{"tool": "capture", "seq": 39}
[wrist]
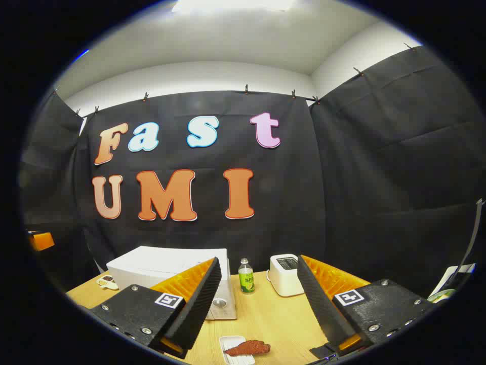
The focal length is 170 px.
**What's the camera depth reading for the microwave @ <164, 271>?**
407 millimetres

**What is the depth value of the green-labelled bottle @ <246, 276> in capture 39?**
570 millimetres

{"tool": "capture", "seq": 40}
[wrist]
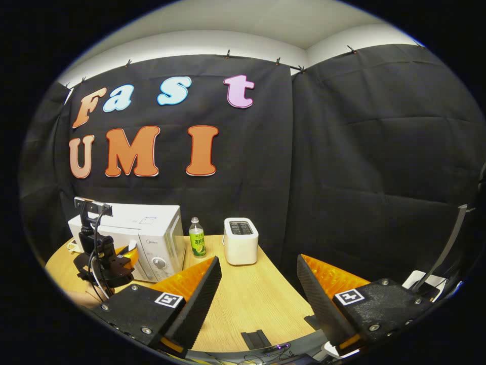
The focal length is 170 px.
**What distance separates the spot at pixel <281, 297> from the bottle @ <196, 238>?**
421 millimetres

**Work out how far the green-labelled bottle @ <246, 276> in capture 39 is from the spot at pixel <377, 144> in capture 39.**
985 millimetres

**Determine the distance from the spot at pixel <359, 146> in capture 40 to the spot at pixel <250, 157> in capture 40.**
624 millimetres

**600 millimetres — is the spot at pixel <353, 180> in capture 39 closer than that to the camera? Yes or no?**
no

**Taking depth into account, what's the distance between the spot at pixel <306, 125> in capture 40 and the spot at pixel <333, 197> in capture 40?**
547 millimetres

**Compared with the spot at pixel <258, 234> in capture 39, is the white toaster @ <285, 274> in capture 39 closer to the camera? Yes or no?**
yes

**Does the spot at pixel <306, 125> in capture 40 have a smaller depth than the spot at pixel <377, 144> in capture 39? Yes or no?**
no

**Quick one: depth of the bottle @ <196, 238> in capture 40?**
625 millimetres

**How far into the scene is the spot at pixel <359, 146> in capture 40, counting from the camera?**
603 millimetres

